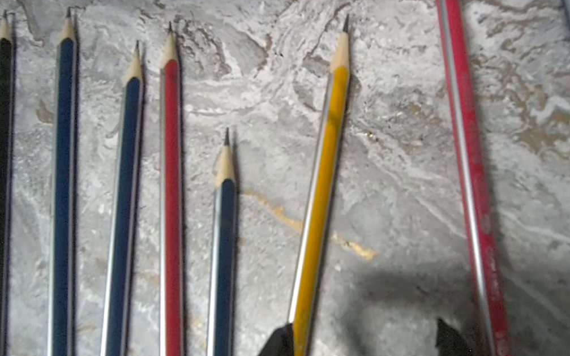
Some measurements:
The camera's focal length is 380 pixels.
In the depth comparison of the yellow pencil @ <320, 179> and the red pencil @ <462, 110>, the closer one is the red pencil.
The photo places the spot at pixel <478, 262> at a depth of 9.6 cm.
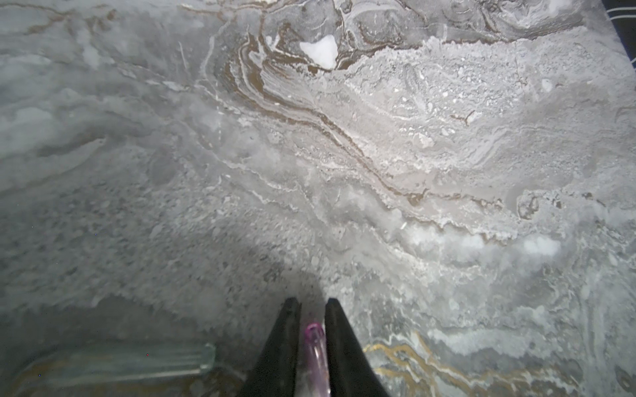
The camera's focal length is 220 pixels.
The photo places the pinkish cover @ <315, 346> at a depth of 9.5 cm.
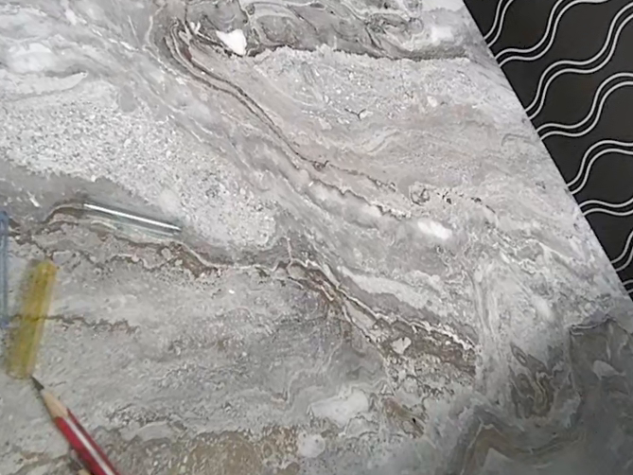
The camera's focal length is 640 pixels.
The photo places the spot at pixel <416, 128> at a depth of 47.2 cm.
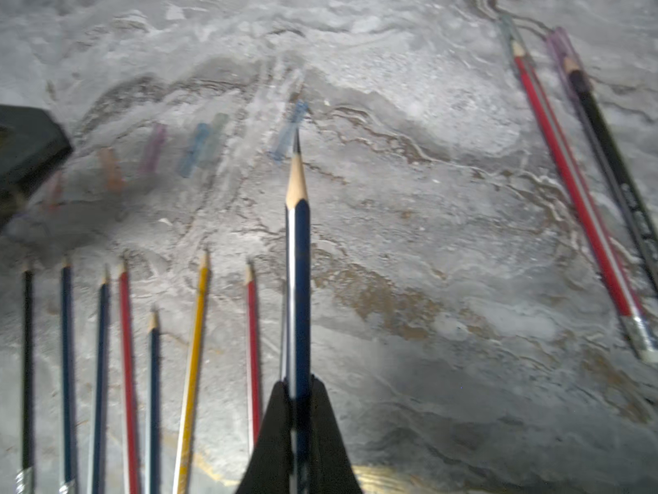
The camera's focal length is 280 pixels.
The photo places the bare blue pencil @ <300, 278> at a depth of 7.8 cm.
